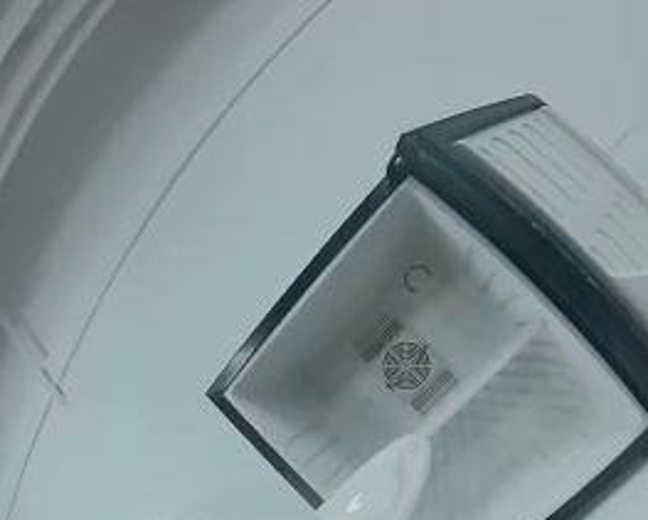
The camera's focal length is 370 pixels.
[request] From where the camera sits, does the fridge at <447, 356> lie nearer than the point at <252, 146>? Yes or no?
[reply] Yes.
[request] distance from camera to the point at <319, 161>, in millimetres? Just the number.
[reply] 1291
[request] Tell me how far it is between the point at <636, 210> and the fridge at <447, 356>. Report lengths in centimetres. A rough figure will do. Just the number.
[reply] 40
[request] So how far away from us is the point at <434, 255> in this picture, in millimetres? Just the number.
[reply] 634
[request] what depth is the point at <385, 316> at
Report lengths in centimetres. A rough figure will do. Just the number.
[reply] 65
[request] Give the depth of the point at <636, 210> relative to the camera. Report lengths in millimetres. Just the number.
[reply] 527
